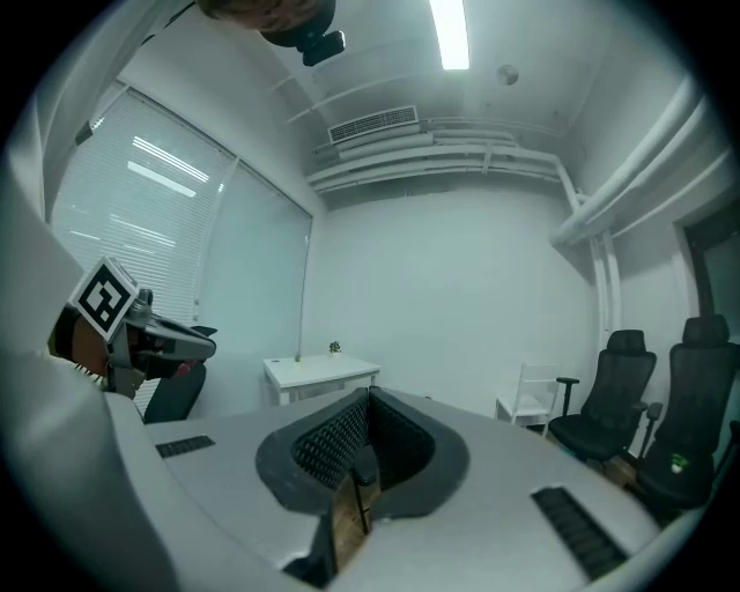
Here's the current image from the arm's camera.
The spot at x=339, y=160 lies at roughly 1.9 metres from the camera.
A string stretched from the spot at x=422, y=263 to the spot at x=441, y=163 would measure 1.1 metres.
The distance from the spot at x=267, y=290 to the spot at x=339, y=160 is 1.9 metres.
